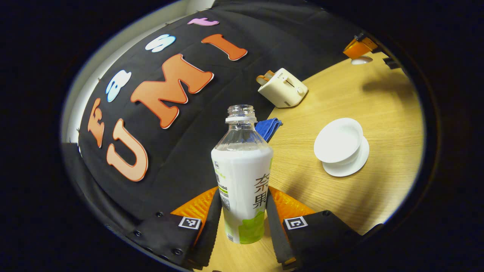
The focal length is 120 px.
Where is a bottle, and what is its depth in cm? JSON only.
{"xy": [242, 153], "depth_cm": 9.3}
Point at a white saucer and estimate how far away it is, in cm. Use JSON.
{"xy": [337, 170], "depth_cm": 15.3}
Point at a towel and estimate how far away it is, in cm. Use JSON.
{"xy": [267, 125], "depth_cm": 55.0}
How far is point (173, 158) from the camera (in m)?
0.542
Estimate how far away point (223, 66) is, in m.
0.590
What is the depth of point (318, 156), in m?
0.162
